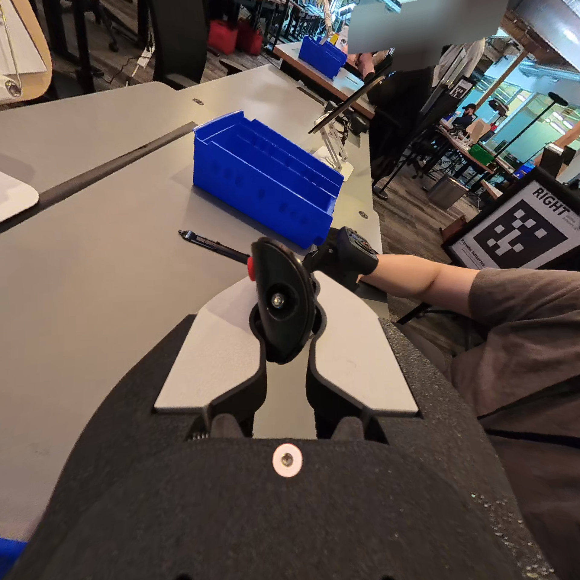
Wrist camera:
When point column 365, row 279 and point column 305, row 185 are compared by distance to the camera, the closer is point column 365, row 279.
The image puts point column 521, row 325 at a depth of 39.4 cm.
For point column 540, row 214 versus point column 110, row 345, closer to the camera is point column 110, row 345.
